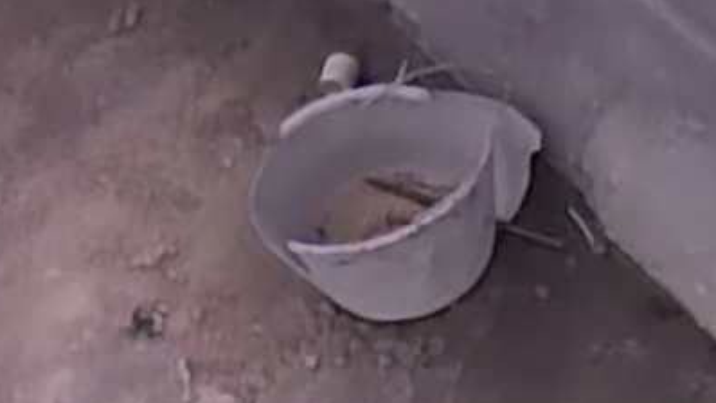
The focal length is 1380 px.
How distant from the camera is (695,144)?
1.27m

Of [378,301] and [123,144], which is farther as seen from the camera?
[123,144]

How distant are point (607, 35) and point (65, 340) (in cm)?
71.2

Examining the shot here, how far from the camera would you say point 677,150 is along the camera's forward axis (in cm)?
129.7

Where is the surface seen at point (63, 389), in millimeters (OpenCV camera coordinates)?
(-328, 210, 1543)

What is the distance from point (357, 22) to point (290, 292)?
1.146ft

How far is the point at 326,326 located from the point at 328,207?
138 mm

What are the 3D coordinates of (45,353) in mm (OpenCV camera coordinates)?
(-354, 172, 1570)

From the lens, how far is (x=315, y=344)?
60.34 inches

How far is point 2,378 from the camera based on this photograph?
156.5 centimetres

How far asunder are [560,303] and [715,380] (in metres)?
0.19

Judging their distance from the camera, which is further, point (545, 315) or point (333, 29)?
point (333, 29)

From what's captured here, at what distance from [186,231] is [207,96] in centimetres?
18.1

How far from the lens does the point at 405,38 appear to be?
1.66 m

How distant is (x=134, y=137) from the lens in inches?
67.08

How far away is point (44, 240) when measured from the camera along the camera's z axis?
165.1cm

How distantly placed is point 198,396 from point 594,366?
435mm

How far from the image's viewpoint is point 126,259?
162.2cm

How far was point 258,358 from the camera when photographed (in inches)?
60.46

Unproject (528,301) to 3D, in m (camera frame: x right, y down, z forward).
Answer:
(0.190, 0.111, 1.528)

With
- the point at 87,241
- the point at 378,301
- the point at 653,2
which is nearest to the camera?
the point at 653,2

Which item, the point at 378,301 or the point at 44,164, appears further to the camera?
the point at 44,164

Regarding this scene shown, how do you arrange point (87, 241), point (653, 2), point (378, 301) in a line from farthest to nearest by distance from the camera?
point (87, 241) > point (378, 301) > point (653, 2)
